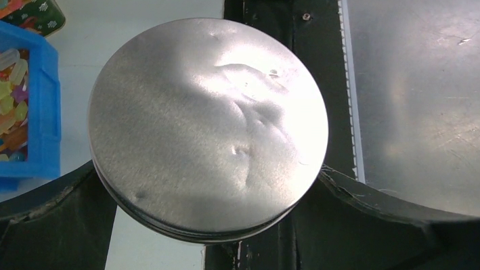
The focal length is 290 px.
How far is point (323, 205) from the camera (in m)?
0.091
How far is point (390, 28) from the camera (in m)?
0.352
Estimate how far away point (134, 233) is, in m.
0.296
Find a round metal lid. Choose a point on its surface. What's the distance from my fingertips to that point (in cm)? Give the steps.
Where the fingertips would meet: at (205, 150), depth ~ 14.9 cm
Round metal lid: at (209, 122), depth ~ 9.4 cm
Ahead = object depth - fingertip depth = 9.4 - 14.9 = -5.5 cm
Right of the fingertips ~ 0.2 cm
Down from the fingertips ~ -1.6 cm
Distance = sqrt(ahead**2 + right**2 + down**2) = sqrt((-5.5)**2 + 0.2**2 + (-1.6)**2) = 5.7 cm
